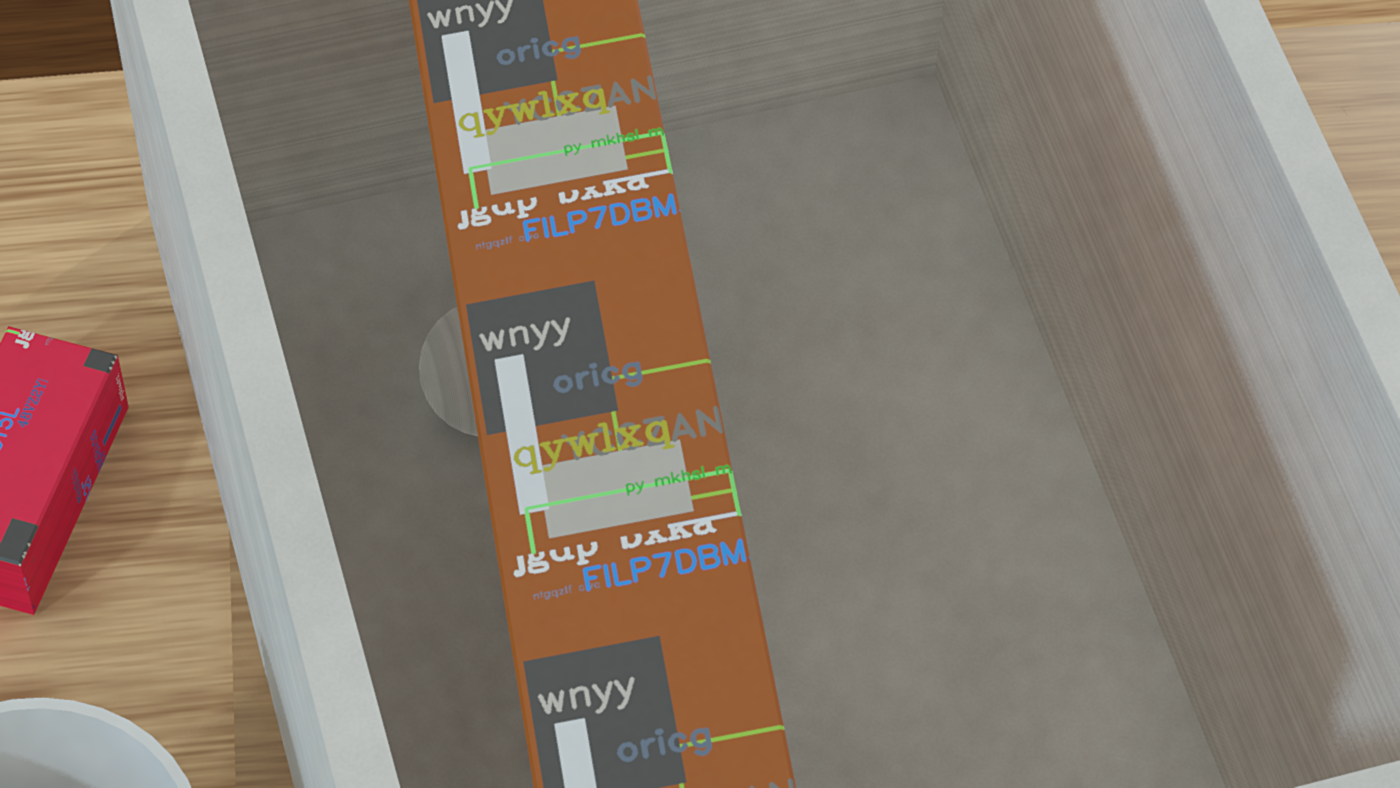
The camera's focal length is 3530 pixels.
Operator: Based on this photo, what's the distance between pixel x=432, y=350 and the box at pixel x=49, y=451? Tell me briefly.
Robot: Looks like 11.2 cm.
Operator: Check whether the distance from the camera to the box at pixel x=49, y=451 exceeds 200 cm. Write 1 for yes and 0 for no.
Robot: 0
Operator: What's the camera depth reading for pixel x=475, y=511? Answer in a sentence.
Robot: The depth is 101.8 cm.
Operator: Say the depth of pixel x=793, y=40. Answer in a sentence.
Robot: I'd say 107.3 cm.
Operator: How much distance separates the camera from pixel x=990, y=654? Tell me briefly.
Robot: Somewhere near 99.7 cm.
